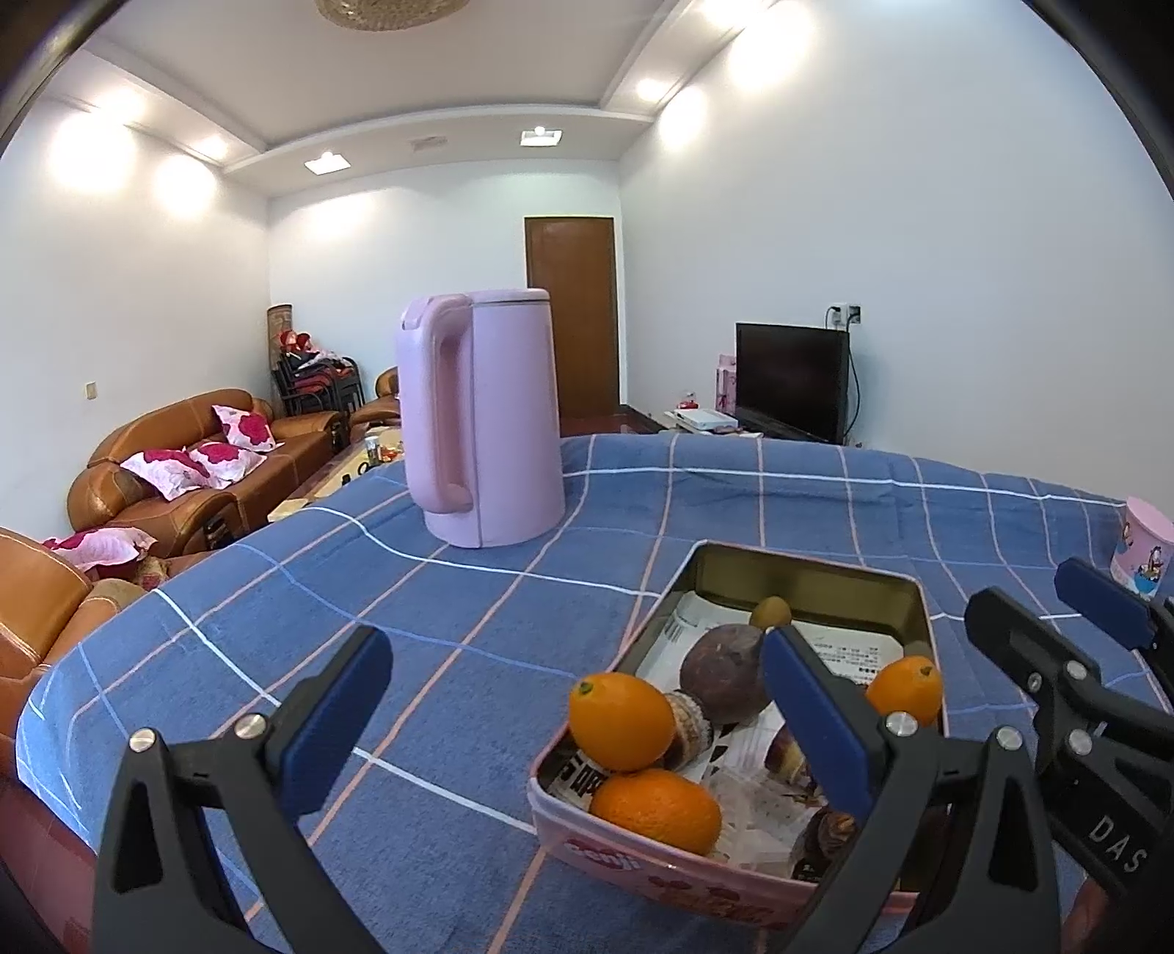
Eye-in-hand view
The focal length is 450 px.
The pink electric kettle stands 19.3 centimeters high.
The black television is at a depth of 167.1 centimeters.
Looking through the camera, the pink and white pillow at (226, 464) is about 180.5 centimeters away.
